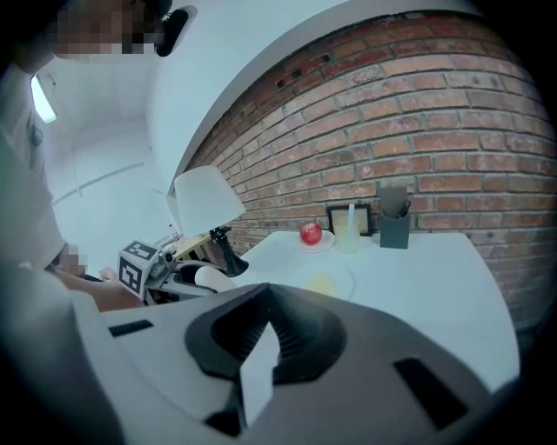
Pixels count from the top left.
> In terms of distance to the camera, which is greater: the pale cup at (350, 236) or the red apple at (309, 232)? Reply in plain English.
the red apple
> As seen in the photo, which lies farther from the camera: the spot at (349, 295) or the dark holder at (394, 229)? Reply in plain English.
The farther one is the dark holder at (394, 229).
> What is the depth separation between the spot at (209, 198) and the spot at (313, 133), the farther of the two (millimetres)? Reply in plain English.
Around 50 mm, I think.
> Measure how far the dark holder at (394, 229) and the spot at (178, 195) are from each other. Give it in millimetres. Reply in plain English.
It comes to 577 mm.
